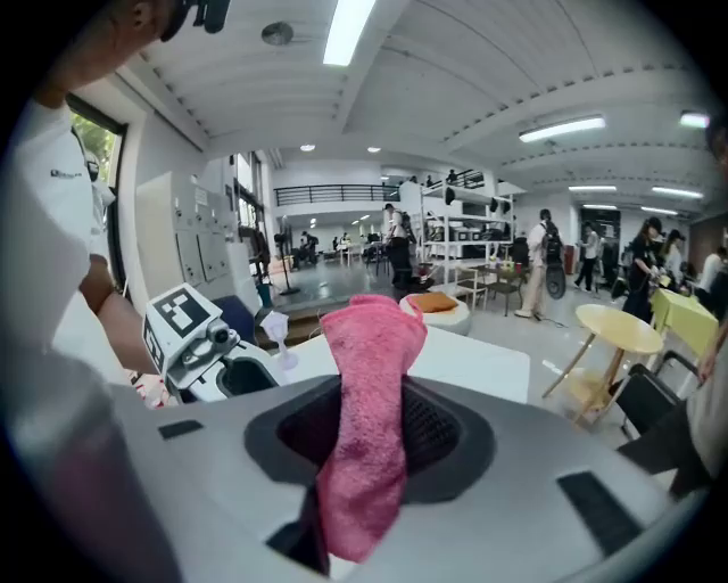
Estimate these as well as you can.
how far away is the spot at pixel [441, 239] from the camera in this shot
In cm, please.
255.9 centimeters
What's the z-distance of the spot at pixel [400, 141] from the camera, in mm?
2292 millimeters
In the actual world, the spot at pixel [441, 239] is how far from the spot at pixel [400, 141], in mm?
1773 millimeters
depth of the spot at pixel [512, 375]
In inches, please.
14.8 inches
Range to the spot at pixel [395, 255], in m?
2.581 meters
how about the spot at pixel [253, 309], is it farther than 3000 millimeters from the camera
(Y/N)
N
